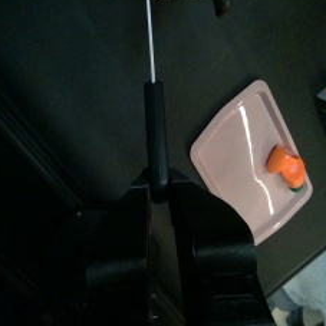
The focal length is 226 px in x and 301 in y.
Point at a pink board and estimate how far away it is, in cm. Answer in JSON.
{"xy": [251, 160], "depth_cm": 37.3}
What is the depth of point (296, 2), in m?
0.311
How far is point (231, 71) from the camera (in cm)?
33.4
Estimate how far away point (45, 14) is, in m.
0.296
